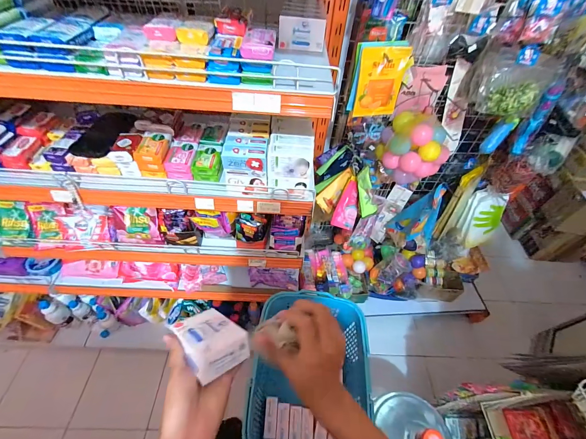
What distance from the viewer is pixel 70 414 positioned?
1.11m

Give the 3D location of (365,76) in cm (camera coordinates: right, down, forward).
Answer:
(14.8, -29.1, 56.0)

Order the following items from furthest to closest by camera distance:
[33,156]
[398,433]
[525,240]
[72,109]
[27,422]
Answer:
[525,240] > [27,422] > [398,433] > [72,109] > [33,156]

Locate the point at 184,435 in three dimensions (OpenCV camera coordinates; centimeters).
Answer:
(-10.1, 20.0, 25.4)

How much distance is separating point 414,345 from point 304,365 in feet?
4.16

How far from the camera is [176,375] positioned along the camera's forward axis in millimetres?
283

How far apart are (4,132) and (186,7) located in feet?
1.68

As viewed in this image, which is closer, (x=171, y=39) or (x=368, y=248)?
(x=171, y=39)

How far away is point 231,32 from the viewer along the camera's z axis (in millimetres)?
464

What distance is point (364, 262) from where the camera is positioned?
1.29 meters

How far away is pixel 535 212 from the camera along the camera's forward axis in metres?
1.65

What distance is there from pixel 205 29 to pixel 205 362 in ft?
1.58

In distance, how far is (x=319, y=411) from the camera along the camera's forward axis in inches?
12.10

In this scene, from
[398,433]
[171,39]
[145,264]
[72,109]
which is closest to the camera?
[171,39]

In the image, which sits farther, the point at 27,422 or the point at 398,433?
the point at 27,422

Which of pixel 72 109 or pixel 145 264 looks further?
pixel 145 264

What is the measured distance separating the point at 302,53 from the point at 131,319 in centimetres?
118.4

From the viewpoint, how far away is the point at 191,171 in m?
0.63

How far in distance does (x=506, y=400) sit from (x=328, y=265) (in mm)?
709

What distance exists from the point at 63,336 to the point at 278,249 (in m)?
1.13

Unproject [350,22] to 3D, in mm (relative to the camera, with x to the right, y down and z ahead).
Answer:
(147, -506, 703)

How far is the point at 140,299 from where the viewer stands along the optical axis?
1151 millimetres

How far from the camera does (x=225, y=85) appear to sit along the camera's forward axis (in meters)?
0.44
